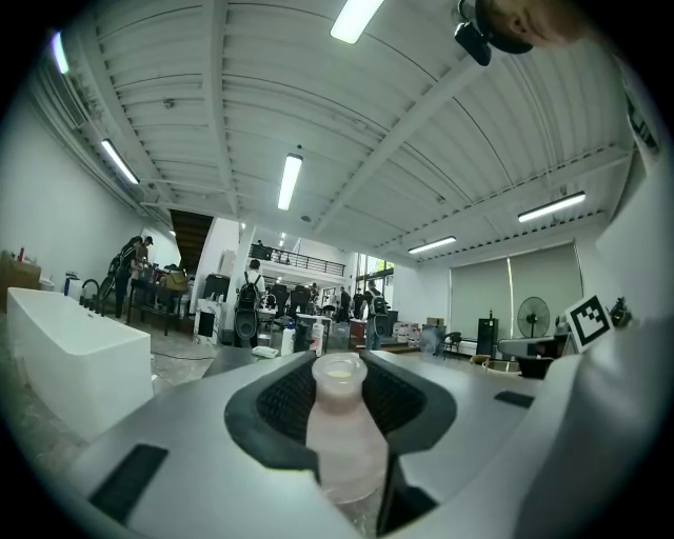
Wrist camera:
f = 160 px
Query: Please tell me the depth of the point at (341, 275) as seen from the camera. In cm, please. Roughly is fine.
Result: 683 cm.
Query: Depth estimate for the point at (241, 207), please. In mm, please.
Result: Close to 3325 mm.
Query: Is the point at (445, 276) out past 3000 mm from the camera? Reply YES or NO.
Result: YES
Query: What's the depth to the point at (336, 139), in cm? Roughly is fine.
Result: The point at (336, 139) sits about 161 cm away.
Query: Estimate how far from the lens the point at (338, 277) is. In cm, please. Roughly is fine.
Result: It's about 665 cm away.
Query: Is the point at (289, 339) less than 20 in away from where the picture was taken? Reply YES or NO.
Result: NO
